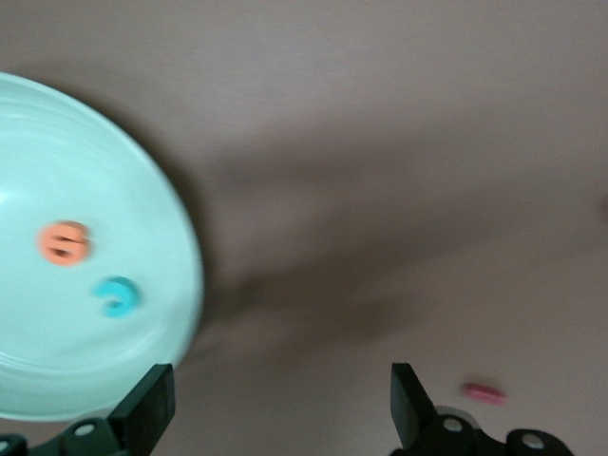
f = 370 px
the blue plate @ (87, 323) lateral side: Left
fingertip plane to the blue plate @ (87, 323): 2.4 inches
